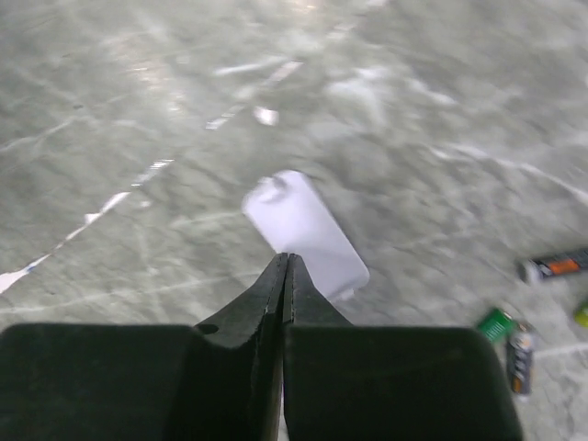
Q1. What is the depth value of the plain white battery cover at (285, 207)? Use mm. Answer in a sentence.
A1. The camera's distance to the plain white battery cover at (285, 207) comes out to 148 mm.

